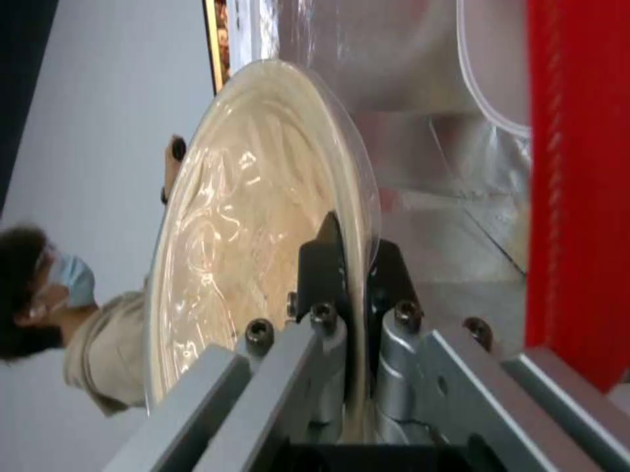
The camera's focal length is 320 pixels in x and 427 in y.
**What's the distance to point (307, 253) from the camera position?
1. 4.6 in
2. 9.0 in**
1.

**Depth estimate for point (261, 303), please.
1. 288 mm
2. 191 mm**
2.

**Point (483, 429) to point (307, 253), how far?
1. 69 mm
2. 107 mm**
1.

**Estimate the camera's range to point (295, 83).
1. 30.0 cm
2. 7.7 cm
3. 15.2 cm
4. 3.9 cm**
3.

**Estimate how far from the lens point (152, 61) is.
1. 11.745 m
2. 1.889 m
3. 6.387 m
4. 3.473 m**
4.

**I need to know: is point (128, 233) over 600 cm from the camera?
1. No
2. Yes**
1.

